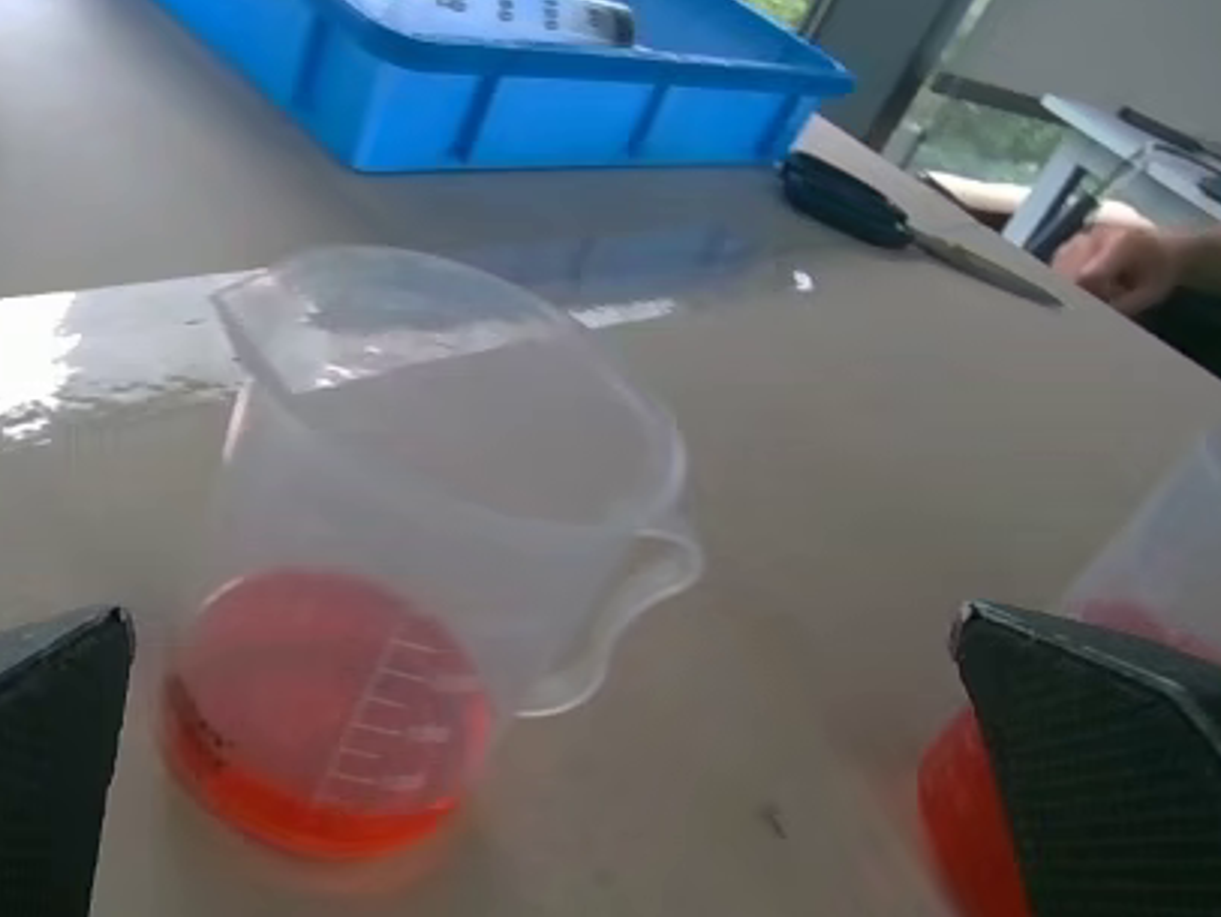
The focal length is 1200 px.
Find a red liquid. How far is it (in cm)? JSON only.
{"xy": [347, 723], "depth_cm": 19.5}
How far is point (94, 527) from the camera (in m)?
0.245
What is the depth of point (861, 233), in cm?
63.8
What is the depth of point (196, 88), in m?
0.451
